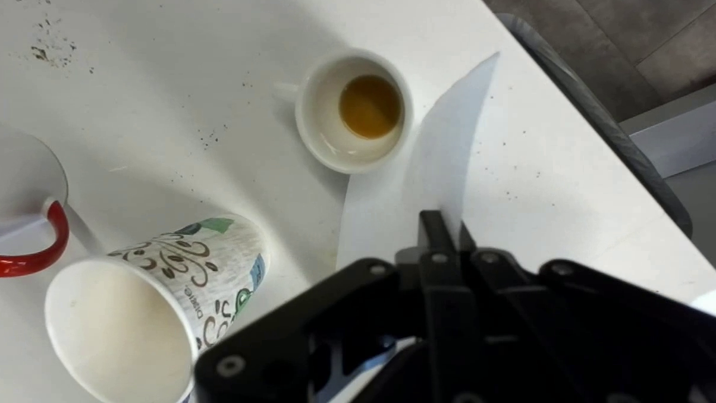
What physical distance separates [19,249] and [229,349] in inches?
11.01

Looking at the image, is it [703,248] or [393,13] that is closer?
[393,13]

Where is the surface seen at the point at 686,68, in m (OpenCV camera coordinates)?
(0.713, -0.289, 0.945)

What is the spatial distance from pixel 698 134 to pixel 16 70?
1111 millimetres

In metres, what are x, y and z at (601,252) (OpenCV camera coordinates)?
(0.144, 0.030, 0.258)

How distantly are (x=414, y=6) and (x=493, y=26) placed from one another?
0.147ft

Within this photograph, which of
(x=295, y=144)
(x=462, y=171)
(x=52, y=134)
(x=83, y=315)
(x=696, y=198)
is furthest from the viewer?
(x=696, y=198)

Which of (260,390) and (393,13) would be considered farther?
(393,13)

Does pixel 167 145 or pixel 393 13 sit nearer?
pixel 393 13

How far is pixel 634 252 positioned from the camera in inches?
9.98

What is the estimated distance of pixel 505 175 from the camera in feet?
0.85

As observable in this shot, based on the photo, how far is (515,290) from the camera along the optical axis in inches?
4.10

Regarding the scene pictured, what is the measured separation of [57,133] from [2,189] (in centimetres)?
5.5

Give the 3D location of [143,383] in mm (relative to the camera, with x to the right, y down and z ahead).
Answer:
(-118, 100, 240)

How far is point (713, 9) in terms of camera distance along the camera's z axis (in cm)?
90.1

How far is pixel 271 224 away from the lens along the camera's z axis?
0.30m

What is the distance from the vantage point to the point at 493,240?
27.1 centimetres

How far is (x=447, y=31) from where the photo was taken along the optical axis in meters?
0.24

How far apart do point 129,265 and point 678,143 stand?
1.06 m

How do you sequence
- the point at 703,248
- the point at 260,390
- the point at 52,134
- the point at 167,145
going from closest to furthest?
1. the point at 260,390
2. the point at 167,145
3. the point at 52,134
4. the point at 703,248

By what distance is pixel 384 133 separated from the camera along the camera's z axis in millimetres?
260

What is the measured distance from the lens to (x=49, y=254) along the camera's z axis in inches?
11.32

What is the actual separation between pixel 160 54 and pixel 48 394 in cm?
34.7
